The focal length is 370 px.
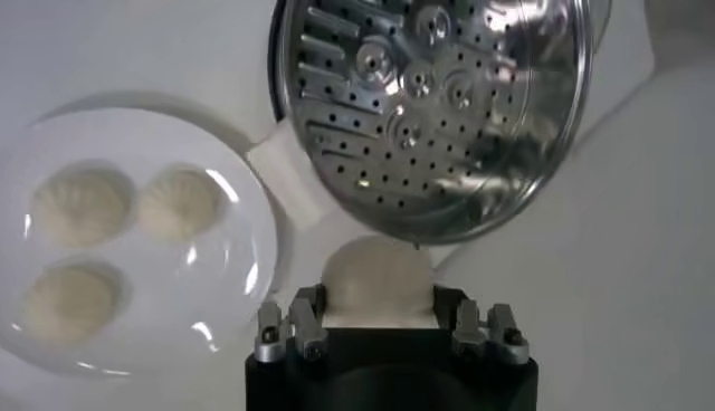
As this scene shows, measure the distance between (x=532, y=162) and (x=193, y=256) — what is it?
0.41 m

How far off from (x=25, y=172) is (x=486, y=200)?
47.7 centimetres

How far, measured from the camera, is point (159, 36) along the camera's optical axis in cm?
40.3

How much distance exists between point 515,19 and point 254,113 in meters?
0.32

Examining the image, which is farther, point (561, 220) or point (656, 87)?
point (656, 87)

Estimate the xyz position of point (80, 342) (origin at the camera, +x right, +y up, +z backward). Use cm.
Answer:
(-33.0, -15.9, -42.5)

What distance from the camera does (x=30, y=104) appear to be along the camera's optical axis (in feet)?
1.22

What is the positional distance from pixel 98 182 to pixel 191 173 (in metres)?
0.10

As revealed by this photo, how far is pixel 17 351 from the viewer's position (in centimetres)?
40.4

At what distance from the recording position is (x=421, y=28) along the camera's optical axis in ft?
1.16

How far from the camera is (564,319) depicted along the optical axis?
1.436 feet

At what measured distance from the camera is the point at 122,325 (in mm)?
440

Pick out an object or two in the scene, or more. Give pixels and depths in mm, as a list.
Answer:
- round white plate (234,279): 477 mm
- steamer (536,134): 386 mm

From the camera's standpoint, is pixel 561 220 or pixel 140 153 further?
pixel 561 220

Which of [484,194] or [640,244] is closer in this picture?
[484,194]

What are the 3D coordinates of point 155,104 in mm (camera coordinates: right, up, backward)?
(-235, 117, -414)

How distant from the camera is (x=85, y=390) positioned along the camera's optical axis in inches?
17.35

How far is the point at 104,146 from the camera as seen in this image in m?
0.39
